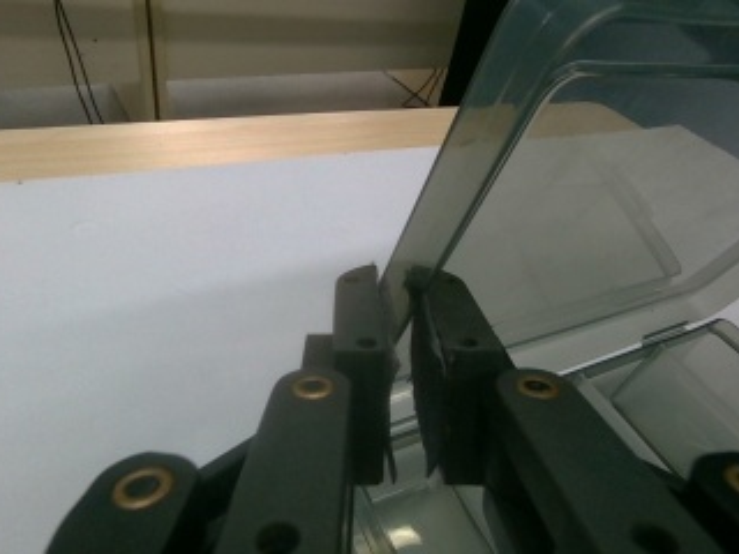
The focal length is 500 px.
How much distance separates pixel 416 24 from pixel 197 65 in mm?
736

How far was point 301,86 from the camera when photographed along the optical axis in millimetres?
1589

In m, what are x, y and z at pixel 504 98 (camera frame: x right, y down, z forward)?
(0.021, -0.028, 0.079)

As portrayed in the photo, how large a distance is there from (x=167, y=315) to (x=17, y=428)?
0.07 meters

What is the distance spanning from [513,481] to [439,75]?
1915mm

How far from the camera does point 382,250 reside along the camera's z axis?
0.29 metres

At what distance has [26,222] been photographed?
0.25 meters

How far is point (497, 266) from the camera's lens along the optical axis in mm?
144

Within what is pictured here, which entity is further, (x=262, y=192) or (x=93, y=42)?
(x=93, y=42)

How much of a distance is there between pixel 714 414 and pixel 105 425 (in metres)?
0.23

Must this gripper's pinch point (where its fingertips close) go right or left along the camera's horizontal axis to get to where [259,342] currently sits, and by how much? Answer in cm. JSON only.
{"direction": "left", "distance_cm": 5.4}

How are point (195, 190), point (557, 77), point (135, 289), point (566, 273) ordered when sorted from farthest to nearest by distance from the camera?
point (195, 190) → point (135, 289) → point (566, 273) → point (557, 77)

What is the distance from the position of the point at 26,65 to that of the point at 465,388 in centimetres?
145.3

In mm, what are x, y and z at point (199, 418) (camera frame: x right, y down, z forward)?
(-65, 55, 190)

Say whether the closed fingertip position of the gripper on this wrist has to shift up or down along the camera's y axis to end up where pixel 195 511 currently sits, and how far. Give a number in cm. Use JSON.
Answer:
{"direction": "down", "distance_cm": 1.9}

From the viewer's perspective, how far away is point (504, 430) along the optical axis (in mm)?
66

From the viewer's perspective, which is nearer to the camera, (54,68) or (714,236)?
(714,236)

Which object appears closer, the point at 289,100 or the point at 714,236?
the point at 714,236

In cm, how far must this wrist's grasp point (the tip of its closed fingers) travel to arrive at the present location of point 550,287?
8.6

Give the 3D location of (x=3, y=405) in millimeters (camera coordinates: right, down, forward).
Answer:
(-135, 47, 177)

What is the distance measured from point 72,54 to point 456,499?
55.02 inches

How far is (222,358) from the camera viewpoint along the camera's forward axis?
0.21 m

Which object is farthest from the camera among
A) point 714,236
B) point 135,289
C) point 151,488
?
point 135,289

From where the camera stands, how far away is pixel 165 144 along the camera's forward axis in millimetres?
365

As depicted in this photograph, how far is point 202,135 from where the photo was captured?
1.263 ft

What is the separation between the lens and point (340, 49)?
1569 mm

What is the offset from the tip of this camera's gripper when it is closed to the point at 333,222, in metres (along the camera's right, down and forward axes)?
(-0.026, -0.040, 0.185)
